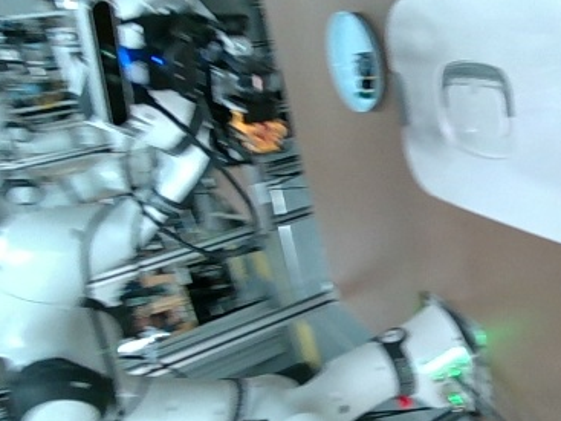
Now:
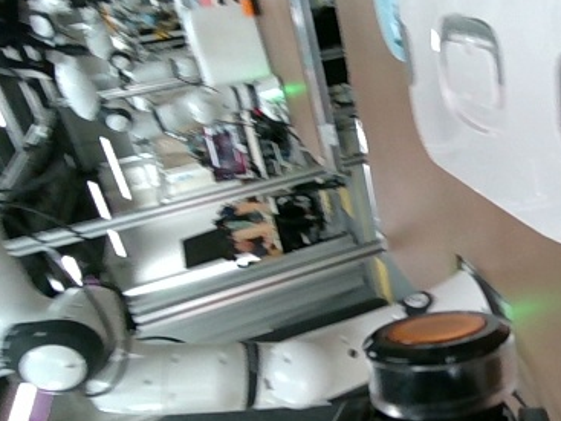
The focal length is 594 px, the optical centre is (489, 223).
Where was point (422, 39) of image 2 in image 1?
[420, 85]
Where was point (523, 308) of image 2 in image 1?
[498, 331]
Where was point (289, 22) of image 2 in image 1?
hidden
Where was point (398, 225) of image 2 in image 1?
[352, 272]
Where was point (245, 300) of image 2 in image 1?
[192, 364]
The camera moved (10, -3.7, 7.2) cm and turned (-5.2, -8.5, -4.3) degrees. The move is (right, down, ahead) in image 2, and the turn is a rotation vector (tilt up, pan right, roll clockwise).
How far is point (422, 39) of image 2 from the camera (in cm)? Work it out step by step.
In image 1: (420, 85)
Lens distortion: small
Without the rotation = (420, 85) rotated by (5.2, 8.5, 4.3) degrees = (521, 26)
Parallax in x = 521 - 422 = 99 px
Pixels from centre = 521 - 489 = 32 px
Depth = (focal length * move right - pixels from centre * move ahead) / parallax = (594 * 10 - 32 * 7.2) / 99 = (5940 - 230.4) / 99 = 5709.6 / 99 = 57.7 cm
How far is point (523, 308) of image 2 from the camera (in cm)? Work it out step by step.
In image 1: (498, 331)
Lens distortion: small
Without the rotation = (498, 331) rotated by (5.2, 8.5, 4.3) degrees = (580, 281)
Parallax in x = 580 - 523 = 57 px
Pixels from centre = 580 - 489 = 91 px
Depth = (focal length * move right - pixels from centre * move ahead) / parallax = (594 * 10 - 91 * 7.2) / 57 = (5940 - 655.2) / 57 = 5284.8 / 57 = 92.7 cm
